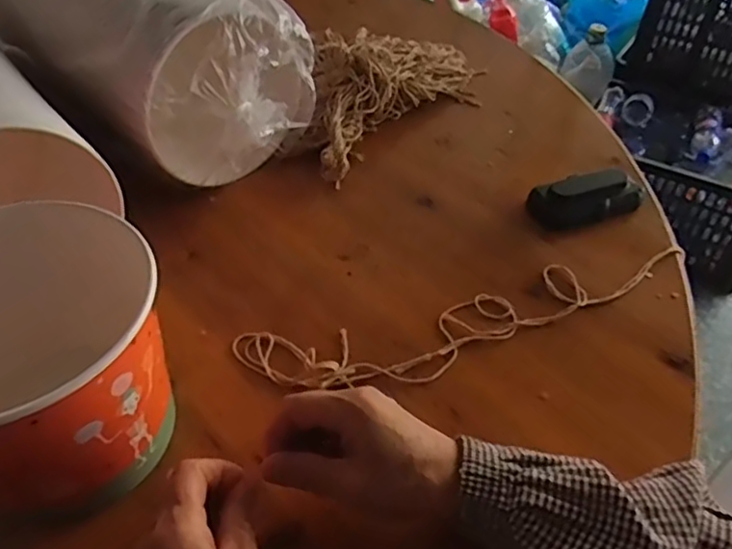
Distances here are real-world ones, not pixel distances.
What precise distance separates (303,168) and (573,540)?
43.7cm

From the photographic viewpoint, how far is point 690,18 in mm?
1555

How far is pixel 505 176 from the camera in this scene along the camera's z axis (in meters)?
0.64

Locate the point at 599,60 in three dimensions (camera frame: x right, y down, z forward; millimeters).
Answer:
(649, -595, 1755)

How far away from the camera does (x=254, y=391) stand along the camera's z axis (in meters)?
0.46

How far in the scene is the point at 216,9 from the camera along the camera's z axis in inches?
19.68

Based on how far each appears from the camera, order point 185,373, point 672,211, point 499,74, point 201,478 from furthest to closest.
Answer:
point 672,211, point 499,74, point 185,373, point 201,478

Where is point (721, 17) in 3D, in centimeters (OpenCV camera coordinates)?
(85.8, -61.9, 152.3)

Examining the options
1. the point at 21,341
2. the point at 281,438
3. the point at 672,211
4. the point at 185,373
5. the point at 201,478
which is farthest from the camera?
the point at 672,211

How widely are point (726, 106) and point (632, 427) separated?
1.50 m

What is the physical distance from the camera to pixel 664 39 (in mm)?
1623

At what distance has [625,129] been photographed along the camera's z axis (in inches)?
62.93

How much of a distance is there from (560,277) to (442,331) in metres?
0.12

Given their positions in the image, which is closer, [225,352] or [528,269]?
[225,352]

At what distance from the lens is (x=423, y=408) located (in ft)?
1.47

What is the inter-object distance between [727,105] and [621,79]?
27.3 cm

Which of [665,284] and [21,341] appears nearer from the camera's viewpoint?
[21,341]

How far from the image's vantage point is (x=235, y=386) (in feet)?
1.51

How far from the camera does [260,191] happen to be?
2.034 ft

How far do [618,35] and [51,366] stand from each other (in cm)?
196.7

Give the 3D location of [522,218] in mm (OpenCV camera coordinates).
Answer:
(147, -53, 593)

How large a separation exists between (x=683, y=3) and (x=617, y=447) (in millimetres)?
1492
